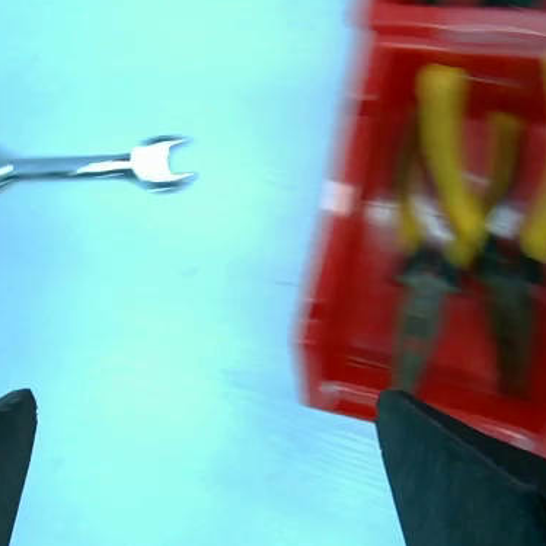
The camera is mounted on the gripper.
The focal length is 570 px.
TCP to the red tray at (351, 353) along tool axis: 4.5 inches
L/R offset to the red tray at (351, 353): 3.2 inches to the right
